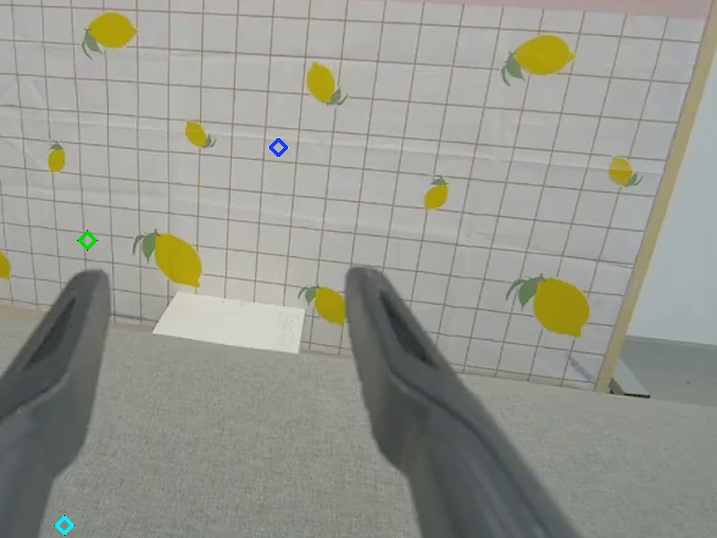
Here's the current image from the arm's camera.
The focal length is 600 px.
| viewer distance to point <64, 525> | 287mm |
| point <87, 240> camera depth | 970mm |
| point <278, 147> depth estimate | 909mm |
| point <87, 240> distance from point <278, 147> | 377mm |
